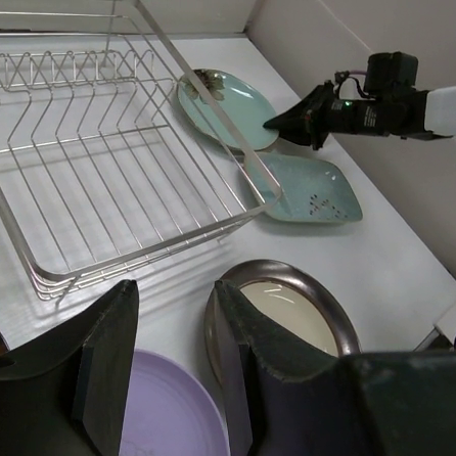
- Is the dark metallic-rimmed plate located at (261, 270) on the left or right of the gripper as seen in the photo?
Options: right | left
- right
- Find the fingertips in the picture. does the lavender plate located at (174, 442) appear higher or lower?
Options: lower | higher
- lower
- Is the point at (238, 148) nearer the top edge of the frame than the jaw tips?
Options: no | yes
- yes
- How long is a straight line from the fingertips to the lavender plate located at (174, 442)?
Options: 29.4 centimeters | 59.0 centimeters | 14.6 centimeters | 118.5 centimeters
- 29.4 centimeters
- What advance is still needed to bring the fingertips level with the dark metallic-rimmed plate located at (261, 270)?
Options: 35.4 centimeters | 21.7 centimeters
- 21.7 centimeters
